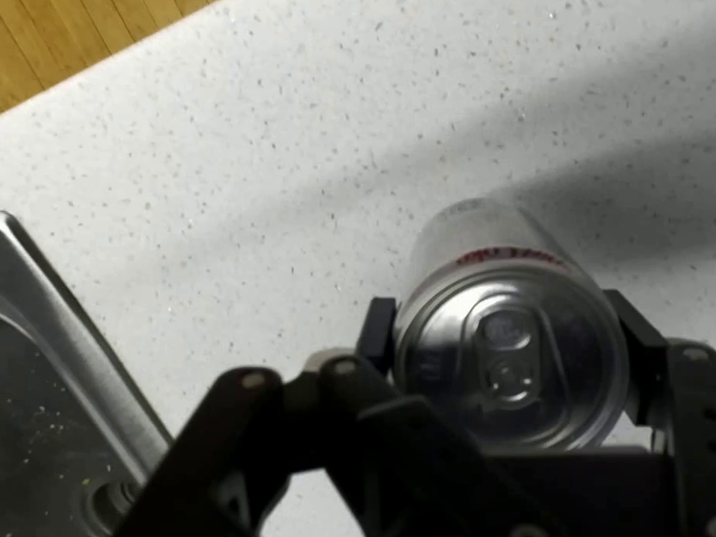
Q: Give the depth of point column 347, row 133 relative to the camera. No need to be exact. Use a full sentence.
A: Relative to the camera, point column 347, row 133 sits at a depth of 28 cm.
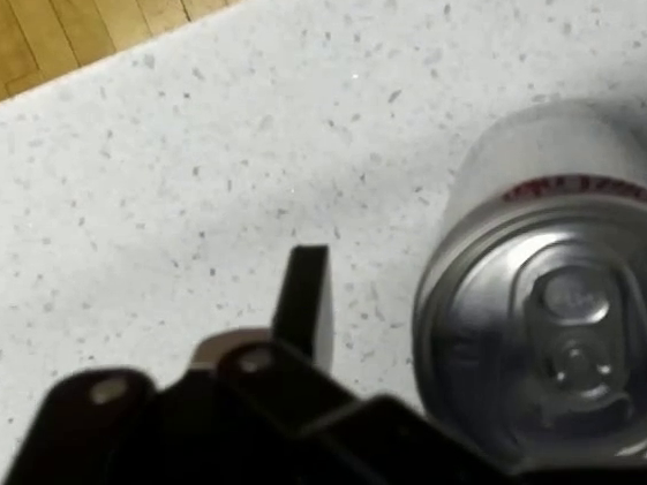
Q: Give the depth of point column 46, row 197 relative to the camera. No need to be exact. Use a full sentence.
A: Relative to the camera, point column 46, row 197 sits at a depth of 26 cm.
